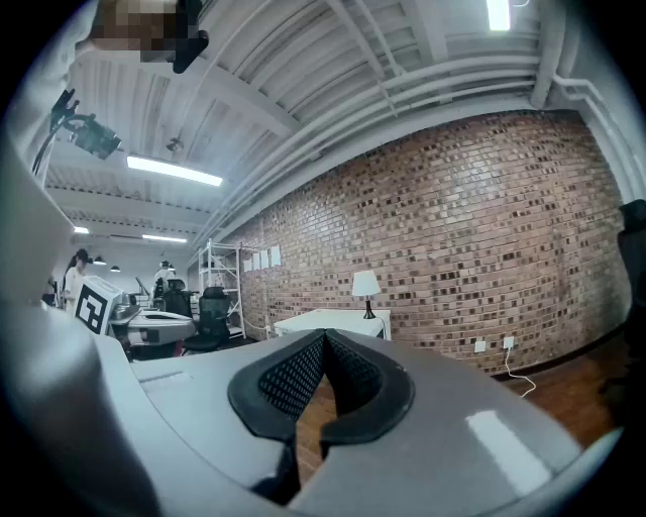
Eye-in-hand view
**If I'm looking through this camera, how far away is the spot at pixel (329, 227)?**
About 66.4 in.

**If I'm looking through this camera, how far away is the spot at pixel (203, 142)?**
About 59.3 in.

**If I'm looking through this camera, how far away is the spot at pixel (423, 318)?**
About 42.4 in.

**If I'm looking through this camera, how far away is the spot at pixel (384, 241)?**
About 52.1 in.

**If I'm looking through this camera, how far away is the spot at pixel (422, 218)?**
About 44.6 in.

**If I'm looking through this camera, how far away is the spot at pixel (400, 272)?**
About 48.2 in.

